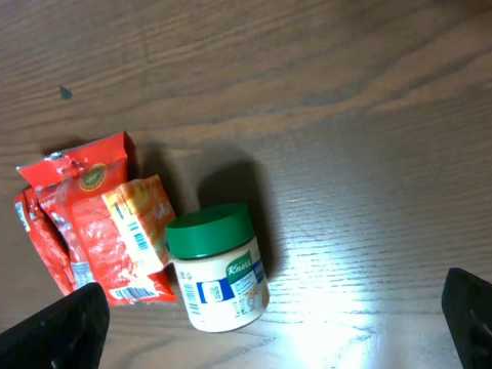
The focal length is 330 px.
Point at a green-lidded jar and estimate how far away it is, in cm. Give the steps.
Pixel: (211, 237)
Opposite edges: (178, 280), (260, 257)
Apparent span = sqrt((260 - 178)**2 + (280 - 257)**2) = 85 px
Physical span ~ 6.2 cm
Distance from the camera = focal length * physical span / apparent span = 330 * 6.2 / 85 = 24.1 cm
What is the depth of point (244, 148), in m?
0.276
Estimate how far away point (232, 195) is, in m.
0.288
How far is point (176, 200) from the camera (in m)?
0.304
